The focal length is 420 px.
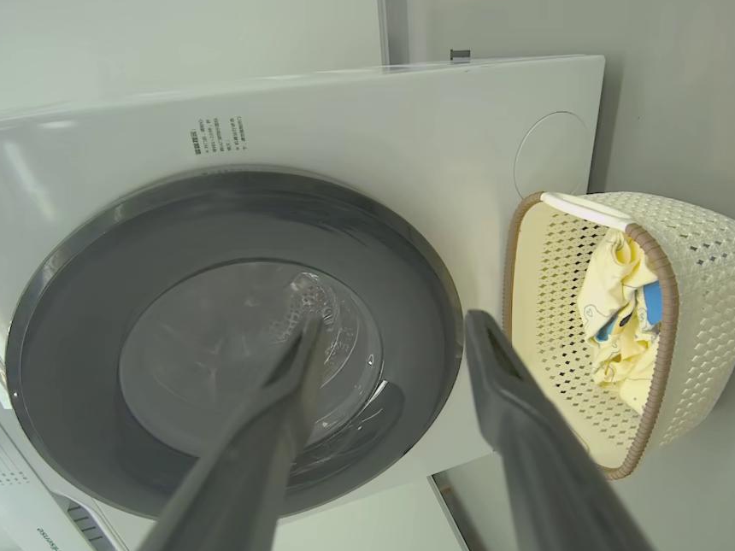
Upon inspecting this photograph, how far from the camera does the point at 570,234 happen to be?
1.682 feet

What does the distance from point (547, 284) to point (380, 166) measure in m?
0.28

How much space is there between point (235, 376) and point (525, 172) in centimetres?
43.3

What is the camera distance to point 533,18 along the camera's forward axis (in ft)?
1.97

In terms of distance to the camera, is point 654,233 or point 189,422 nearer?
point 654,233

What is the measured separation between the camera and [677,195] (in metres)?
0.43

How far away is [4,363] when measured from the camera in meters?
0.40

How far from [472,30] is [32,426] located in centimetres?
86.6

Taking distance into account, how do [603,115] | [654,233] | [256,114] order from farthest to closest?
[603,115]
[256,114]
[654,233]

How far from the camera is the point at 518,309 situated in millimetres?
557

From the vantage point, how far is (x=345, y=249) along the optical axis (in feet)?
1.43

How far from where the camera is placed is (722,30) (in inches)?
13.88

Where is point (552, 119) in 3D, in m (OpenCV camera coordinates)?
(0.208, -0.177, 0.462)

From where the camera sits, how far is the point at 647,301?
0.40 meters

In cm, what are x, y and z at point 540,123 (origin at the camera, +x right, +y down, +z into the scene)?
(19.3, -17.1, 46.0)

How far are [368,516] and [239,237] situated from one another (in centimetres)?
120.0

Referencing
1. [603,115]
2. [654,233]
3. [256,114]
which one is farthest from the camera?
[603,115]

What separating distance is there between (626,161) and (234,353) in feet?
1.75

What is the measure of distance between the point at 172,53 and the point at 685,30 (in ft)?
2.90

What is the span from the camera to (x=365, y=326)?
21.43 inches

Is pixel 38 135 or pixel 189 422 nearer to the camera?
pixel 38 135

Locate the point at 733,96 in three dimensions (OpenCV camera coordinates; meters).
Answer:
(0.335, -0.165, 0.356)
